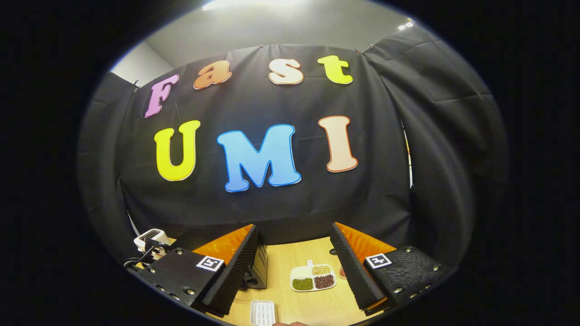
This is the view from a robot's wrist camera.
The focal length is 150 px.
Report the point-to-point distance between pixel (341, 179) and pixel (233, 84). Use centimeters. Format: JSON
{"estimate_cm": 74.4}
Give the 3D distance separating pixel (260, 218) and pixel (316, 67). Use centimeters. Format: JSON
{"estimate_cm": 94.2}
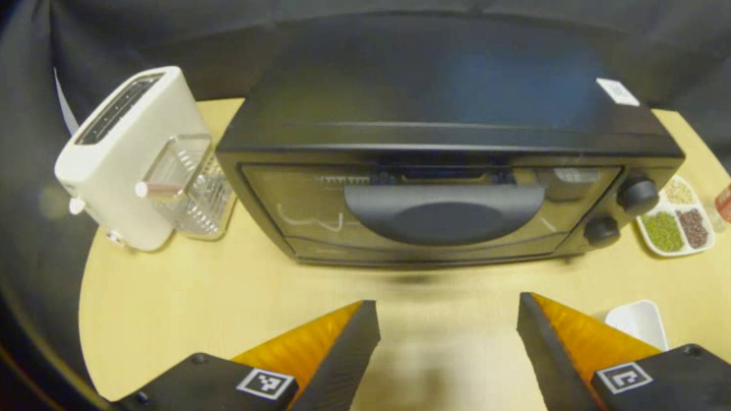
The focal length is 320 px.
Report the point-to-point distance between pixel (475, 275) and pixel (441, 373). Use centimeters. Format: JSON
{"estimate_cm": 11.8}
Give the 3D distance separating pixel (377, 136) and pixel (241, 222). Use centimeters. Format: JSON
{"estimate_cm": 28.5}
